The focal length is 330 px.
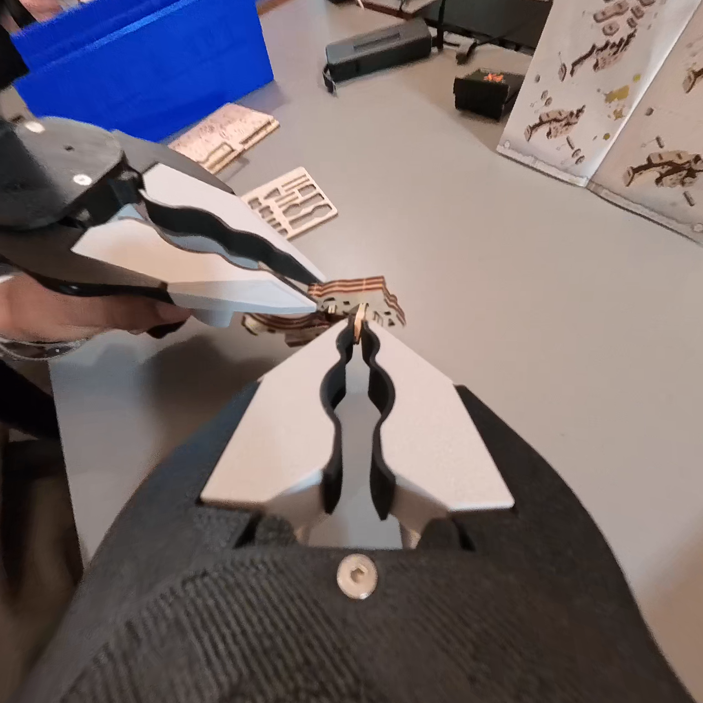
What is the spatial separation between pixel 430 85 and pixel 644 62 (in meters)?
0.229

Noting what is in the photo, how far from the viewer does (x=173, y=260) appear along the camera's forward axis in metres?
0.146

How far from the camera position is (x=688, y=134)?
0.649 ft

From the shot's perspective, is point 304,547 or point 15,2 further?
point 15,2

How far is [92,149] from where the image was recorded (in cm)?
15.7

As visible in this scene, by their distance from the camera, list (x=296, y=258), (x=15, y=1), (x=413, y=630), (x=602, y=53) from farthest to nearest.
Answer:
1. (x=15, y=1)
2. (x=602, y=53)
3. (x=296, y=258)
4. (x=413, y=630)

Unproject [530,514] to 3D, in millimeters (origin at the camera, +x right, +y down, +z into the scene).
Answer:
(34, 31, 62)

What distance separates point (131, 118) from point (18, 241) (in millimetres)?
392

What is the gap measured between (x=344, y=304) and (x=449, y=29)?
0.507 meters

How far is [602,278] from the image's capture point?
217mm

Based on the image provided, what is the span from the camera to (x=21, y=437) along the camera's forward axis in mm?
363

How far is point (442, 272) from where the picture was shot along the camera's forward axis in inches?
9.77

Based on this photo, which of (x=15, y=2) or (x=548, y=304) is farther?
(x=15, y=2)

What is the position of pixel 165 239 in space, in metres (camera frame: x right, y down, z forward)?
(-0.084, -0.051, 0.150)

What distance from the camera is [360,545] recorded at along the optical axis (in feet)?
0.580

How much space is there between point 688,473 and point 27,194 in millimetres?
328

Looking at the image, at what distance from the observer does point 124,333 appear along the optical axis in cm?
28.7

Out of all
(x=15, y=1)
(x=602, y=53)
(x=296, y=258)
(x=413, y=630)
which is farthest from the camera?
(x=15, y=1)

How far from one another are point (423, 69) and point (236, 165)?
0.830 ft

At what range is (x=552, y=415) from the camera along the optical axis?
185 millimetres

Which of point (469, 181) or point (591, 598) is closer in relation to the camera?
point (591, 598)

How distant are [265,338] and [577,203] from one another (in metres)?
0.264

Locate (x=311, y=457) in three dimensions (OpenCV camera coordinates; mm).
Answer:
(-9, 23, 73)
